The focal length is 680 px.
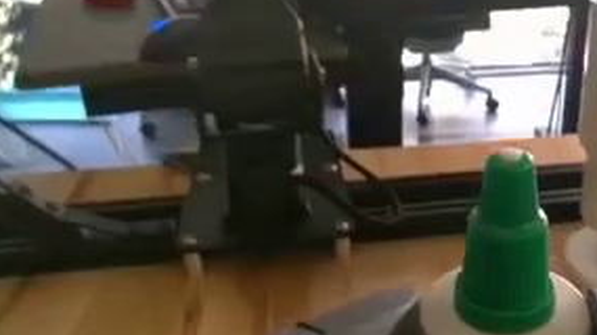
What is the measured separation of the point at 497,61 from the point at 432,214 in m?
3.195

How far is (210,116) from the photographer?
18.98 inches

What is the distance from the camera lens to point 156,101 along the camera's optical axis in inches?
31.32

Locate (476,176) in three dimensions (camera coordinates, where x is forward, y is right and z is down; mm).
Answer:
(575, 155, 8)

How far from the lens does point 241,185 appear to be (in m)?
0.505

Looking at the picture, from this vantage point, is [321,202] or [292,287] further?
[321,202]

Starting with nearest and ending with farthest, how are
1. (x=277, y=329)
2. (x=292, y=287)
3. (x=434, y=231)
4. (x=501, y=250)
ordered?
(x=501, y=250), (x=277, y=329), (x=292, y=287), (x=434, y=231)

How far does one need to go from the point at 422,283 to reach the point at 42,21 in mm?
708

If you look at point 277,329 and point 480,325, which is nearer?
point 480,325

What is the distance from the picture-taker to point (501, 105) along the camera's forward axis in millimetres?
3147

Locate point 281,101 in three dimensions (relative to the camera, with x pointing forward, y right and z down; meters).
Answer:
(0.474, -0.009, -0.044)

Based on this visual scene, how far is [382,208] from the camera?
1.770 feet

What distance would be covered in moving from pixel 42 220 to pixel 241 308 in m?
0.159

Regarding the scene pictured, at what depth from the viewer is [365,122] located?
2.878ft

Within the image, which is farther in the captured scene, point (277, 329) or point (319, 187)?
point (319, 187)

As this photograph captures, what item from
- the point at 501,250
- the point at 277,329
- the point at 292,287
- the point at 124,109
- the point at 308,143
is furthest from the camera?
the point at 124,109

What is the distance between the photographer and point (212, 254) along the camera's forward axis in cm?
51.1

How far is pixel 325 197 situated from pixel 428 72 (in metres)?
2.912

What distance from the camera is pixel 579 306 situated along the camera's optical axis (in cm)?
9.2

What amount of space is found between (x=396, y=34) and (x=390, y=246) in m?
0.409

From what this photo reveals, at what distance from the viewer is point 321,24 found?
0.854 metres

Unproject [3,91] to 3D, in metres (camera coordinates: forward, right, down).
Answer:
(3.474, -1.321, -0.345)

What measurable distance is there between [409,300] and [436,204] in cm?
45.7
